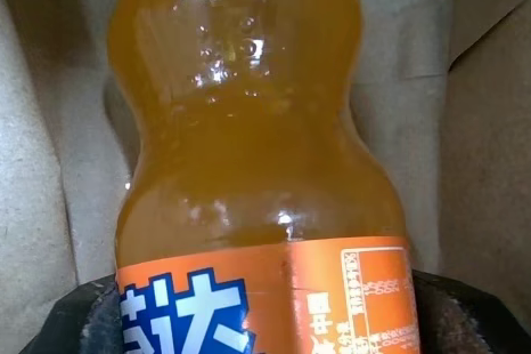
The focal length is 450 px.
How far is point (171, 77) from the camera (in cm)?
8.3
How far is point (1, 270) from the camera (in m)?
0.098
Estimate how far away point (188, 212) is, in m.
0.077
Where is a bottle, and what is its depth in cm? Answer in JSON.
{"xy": [258, 267], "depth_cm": 7.1}
